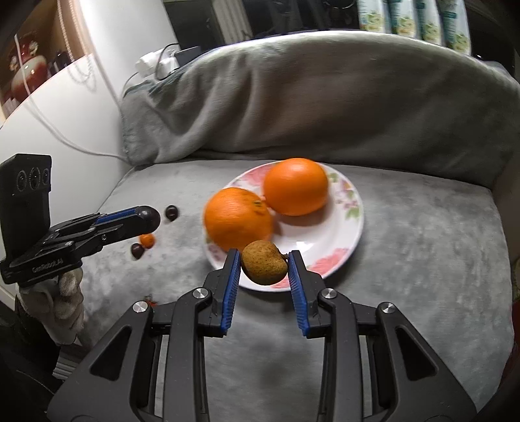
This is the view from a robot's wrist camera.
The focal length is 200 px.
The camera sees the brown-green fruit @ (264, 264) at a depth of 10.9 cm.
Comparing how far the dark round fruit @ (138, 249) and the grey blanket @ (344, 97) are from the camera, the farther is the dark round fruit.
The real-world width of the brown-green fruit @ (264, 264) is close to 2.4 cm.
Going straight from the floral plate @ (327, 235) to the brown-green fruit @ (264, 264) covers 11.5 cm.
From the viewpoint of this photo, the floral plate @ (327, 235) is 20.1 cm away.
